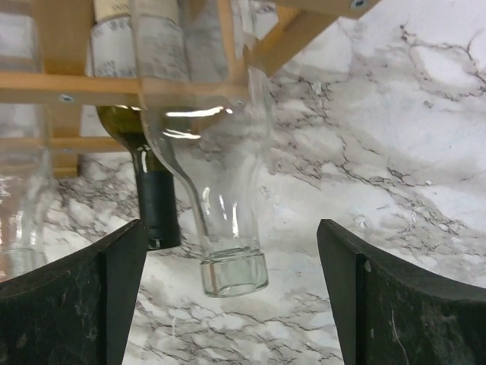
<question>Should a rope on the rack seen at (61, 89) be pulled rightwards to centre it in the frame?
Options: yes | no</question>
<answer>yes</answer>
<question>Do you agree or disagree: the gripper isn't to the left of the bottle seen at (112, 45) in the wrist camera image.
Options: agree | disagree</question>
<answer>agree</answer>
